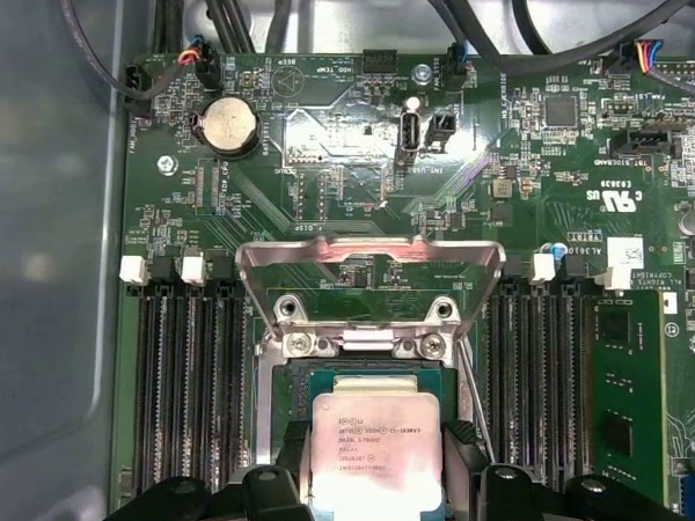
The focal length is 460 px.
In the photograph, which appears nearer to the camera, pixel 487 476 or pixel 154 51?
pixel 487 476

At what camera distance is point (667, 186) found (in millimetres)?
168

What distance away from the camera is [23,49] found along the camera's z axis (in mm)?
123

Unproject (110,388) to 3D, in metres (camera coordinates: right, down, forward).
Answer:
(-0.084, 0.046, 0.163)

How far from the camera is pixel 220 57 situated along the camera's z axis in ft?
0.574

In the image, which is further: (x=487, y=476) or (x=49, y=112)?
(x=49, y=112)

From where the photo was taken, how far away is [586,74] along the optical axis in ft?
0.564

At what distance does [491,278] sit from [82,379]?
0.466ft

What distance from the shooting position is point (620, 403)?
0.467ft

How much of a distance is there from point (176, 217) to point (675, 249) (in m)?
0.183

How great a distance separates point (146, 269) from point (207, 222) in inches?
1.09

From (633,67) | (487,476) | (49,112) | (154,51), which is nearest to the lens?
(487,476)

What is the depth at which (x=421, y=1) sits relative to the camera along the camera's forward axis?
0.189 meters

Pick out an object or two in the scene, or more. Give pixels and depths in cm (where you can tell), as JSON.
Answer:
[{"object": "dull silver square cpu", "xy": [377, 471], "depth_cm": 15.2}, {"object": "large square window", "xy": [370, 256]}]

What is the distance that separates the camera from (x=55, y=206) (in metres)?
0.137

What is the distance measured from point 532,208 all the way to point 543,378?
0.061m

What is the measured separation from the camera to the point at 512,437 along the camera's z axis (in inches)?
6.28

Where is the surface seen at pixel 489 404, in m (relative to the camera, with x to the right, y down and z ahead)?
(0.050, 0.051, 0.161)
